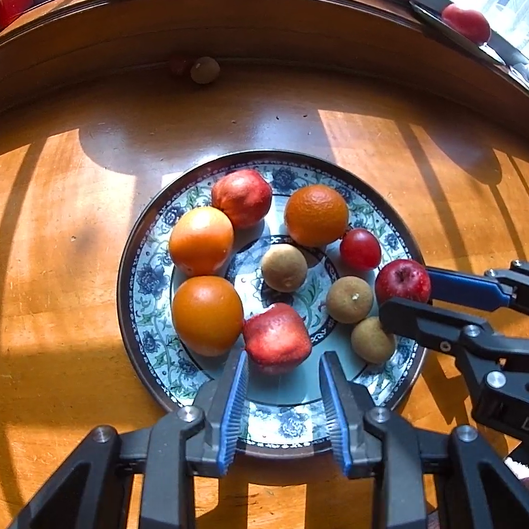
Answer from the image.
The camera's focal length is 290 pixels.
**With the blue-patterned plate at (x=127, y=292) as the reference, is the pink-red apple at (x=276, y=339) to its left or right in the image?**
right

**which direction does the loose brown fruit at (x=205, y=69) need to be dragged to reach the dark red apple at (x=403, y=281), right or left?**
right

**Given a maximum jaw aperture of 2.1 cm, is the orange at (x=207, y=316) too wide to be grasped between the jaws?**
yes

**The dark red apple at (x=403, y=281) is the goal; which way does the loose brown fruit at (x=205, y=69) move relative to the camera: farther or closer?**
closer

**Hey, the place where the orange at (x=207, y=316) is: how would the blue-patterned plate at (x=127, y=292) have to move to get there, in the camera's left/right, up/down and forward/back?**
right by 4.5 cm; down by 1.0 cm; back by 1.1 cm

